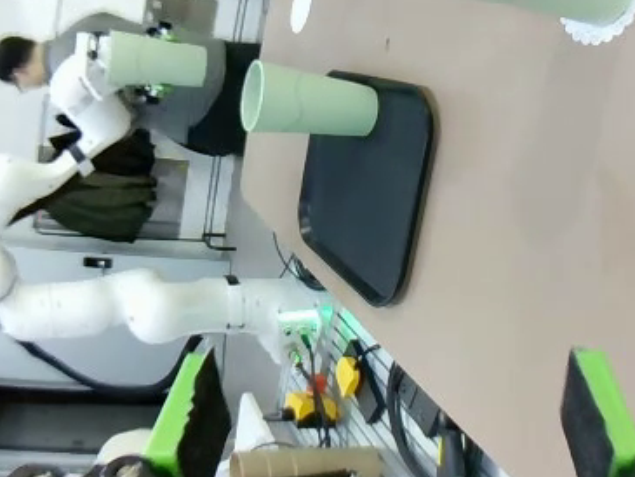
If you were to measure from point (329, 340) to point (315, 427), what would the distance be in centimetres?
17.4

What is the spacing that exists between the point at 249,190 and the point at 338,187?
461 millimetres

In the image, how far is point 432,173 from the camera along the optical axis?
2.185 ft

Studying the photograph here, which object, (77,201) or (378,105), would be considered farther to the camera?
(77,201)

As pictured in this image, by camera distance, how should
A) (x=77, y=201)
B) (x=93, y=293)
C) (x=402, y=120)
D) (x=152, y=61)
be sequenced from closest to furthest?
(x=402, y=120) < (x=152, y=61) < (x=93, y=293) < (x=77, y=201)

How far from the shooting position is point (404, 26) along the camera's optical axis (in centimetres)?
73.7

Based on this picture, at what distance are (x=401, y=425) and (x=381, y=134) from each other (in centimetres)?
47.8

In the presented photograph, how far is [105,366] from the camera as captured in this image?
4564 mm

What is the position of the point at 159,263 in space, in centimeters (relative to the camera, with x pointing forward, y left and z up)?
(450.4, 115.2, -19.2)

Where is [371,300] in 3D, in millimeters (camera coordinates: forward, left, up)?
(751, -64, -74)

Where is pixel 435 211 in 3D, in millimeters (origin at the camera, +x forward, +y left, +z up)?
(658, -124, 28)

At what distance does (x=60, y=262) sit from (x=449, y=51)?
4.181 meters

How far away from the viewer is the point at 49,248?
169.73 inches

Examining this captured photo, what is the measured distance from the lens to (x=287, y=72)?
734 millimetres

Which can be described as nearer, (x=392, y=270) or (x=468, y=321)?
(x=468, y=321)

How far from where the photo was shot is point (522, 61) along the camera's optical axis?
1.738 feet

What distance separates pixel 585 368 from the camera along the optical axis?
0.117m

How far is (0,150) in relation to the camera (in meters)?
4.171

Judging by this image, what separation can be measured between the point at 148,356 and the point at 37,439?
1721 mm

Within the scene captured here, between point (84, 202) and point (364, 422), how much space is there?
11.543 feet

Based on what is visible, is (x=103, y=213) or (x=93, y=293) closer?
(x=93, y=293)

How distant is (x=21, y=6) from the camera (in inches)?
153.49

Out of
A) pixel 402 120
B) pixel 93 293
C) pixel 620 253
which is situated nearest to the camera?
pixel 620 253
